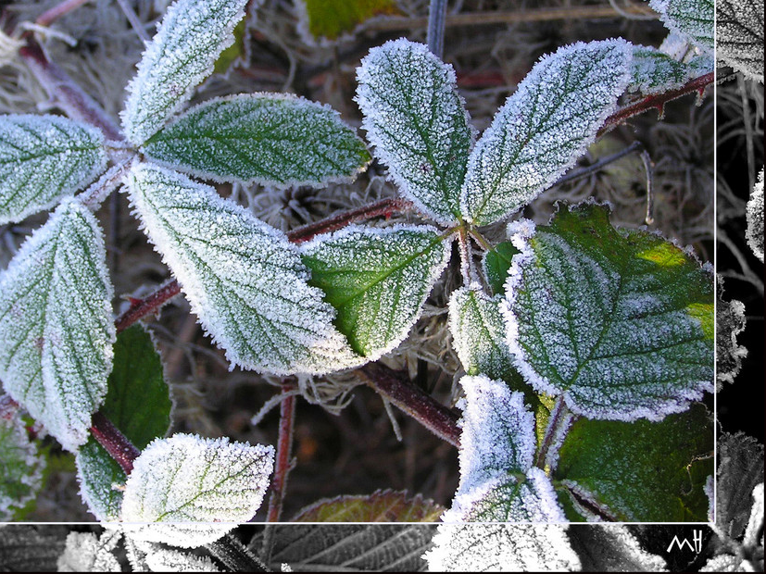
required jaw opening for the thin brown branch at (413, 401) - 0.006 m
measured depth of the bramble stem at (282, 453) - 0.265 m
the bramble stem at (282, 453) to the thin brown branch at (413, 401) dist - 0.031 m
